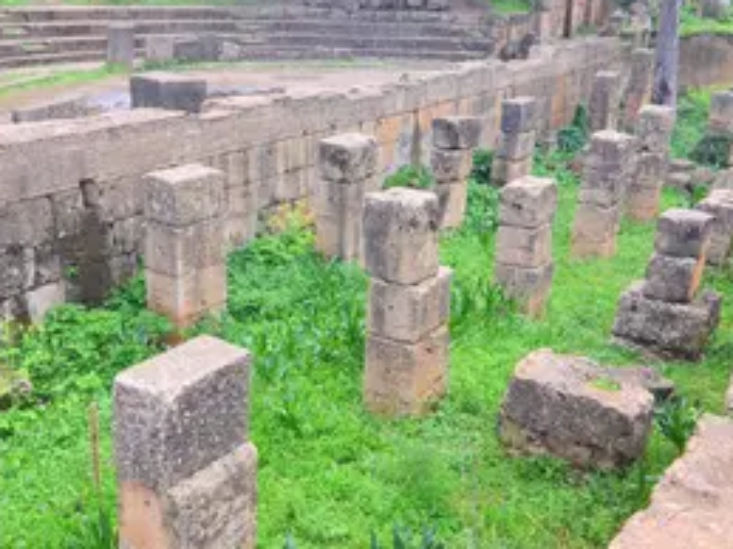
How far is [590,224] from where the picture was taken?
11.6 metres

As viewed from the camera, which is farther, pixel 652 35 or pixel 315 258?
pixel 652 35

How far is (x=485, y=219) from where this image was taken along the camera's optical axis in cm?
1247

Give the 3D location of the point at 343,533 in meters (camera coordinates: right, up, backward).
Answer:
(-0.14, -1.56, -5.27)

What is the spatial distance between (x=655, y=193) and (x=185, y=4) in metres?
17.2

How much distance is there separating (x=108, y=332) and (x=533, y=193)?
444 centimetres

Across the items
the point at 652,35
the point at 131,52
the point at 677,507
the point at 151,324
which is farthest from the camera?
the point at 652,35

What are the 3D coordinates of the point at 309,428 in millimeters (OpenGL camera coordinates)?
(-428, -1142, -6448)

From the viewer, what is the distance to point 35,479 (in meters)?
5.72

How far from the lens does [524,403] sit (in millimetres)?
6284

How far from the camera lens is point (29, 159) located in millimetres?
7427

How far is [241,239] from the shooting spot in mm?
10126

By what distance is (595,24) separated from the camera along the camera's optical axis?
24.7 meters

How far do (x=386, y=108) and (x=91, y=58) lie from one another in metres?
9.44

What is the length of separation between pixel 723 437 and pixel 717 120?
13.0 meters

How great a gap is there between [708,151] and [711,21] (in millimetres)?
7454

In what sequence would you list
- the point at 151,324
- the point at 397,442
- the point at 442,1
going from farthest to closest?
the point at 442,1, the point at 151,324, the point at 397,442

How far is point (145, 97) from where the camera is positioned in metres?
11.9

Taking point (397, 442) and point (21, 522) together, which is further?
point (397, 442)

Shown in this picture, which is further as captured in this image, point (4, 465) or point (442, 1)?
point (442, 1)

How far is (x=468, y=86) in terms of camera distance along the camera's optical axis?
14665 millimetres

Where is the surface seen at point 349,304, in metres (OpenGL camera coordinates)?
(-0.18, -0.30, -8.75)

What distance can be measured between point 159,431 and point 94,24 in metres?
18.8
